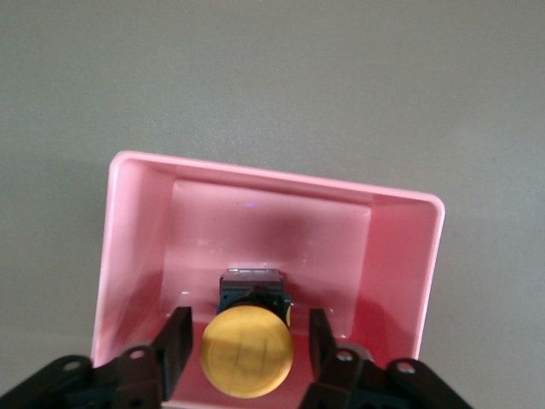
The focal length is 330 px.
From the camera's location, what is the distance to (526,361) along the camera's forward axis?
0.227 meters

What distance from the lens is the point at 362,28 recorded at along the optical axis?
0.205 m

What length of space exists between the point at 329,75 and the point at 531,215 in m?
0.165

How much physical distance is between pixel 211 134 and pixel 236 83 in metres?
0.035

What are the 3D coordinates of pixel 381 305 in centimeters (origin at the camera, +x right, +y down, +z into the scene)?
(6.1, 5.6, 18.6)

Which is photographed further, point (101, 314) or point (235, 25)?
point (235, 25)

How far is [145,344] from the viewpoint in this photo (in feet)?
0.415

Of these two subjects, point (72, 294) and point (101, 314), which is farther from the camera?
point (72, 294)

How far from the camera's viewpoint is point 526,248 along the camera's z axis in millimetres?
221

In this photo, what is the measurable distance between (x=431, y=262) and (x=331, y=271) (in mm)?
76

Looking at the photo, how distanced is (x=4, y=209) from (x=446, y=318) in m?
0.295

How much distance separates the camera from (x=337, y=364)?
0.109 metres

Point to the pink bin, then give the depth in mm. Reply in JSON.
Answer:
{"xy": [272, 221], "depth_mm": 211}

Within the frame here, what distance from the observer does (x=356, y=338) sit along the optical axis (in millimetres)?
211

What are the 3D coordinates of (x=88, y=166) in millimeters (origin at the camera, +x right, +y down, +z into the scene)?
(-116, -24, 204)

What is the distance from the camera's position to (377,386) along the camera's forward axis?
4.11 inches

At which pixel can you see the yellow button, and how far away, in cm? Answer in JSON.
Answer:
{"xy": [248, 353], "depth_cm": 13.3}

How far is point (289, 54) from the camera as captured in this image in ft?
0.669
